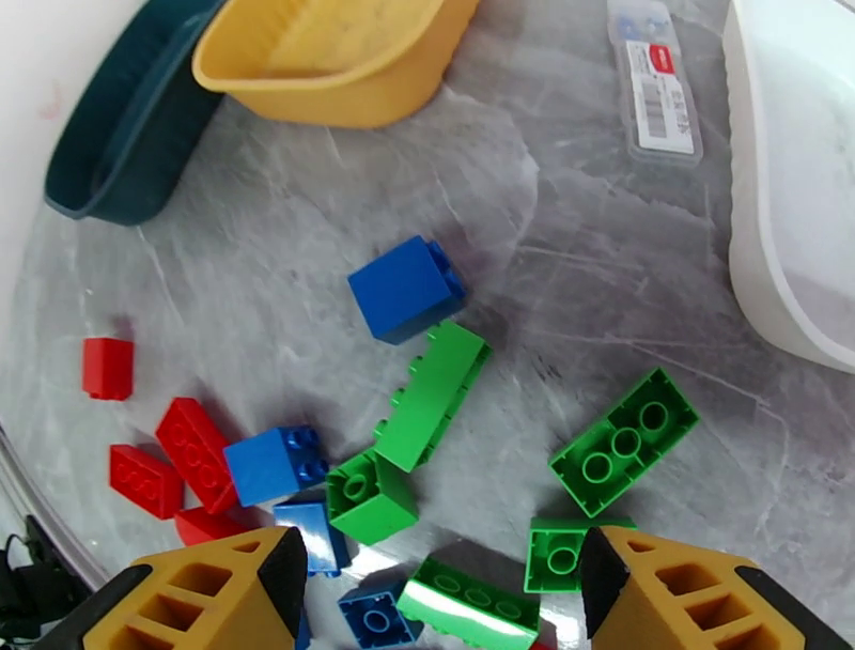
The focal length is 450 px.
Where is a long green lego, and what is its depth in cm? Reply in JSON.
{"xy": [425, 407], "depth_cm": 18.3}
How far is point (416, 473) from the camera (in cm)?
21.2
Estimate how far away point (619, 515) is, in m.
0.186
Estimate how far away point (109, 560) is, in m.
0.256
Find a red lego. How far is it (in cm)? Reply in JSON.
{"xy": [143, 479], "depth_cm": 23.1}
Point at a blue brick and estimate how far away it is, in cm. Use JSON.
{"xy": [407, 290], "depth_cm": 19.2}
